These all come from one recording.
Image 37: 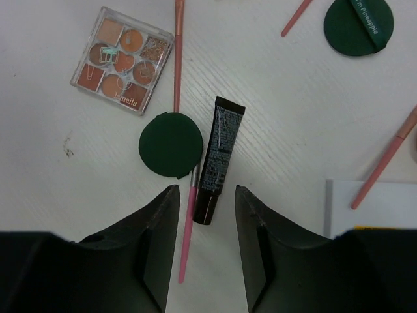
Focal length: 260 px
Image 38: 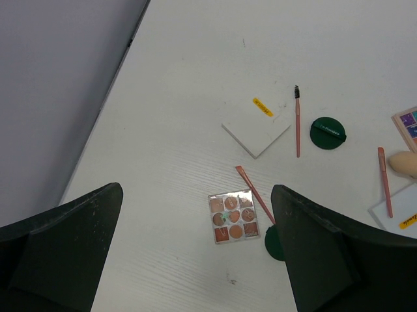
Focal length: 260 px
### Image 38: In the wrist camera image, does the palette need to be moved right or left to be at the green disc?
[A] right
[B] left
[A] right

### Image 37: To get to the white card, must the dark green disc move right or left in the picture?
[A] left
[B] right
[B] right

